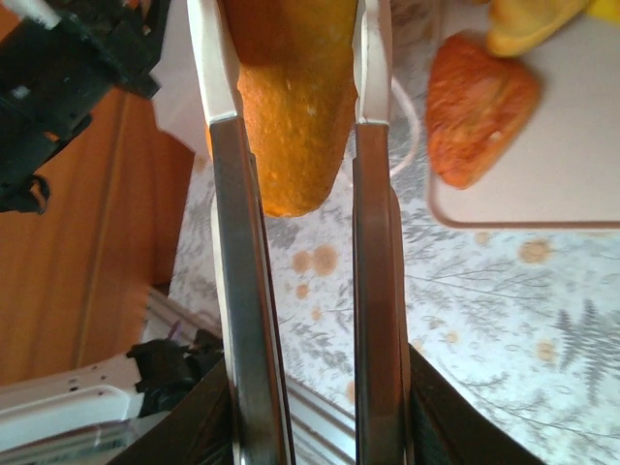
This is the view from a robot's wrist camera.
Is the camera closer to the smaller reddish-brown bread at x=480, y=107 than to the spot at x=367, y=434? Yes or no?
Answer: No.
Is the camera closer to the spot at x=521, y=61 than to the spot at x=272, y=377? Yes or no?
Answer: No.
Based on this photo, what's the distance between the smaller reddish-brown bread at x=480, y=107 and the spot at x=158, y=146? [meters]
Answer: About 0.617 m.
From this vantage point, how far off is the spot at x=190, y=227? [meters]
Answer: About 0.707 m.
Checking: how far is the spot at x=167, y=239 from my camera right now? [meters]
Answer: About 0.795 m.
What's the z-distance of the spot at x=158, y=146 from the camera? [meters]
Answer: About 0.742 m.
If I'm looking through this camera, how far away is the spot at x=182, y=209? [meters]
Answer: About 0.806 m.
